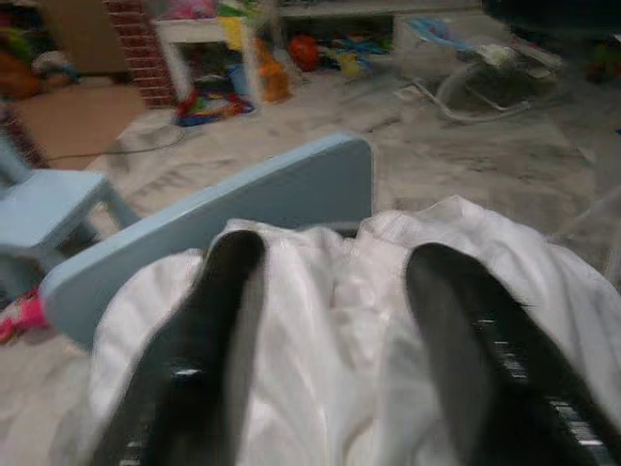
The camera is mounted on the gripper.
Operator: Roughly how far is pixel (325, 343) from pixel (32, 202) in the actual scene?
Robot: ~114 cm
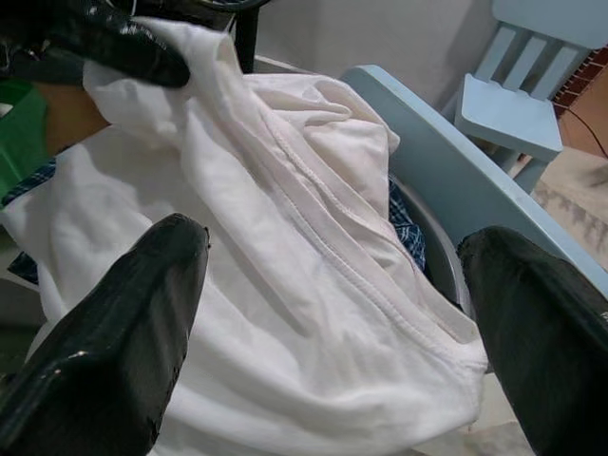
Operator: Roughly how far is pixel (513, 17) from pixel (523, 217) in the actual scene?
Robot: ~101 cm
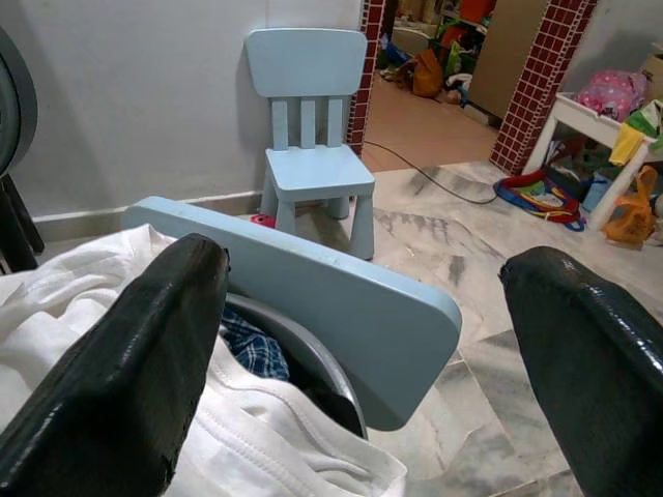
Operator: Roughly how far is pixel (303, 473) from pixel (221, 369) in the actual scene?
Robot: ~9 cm
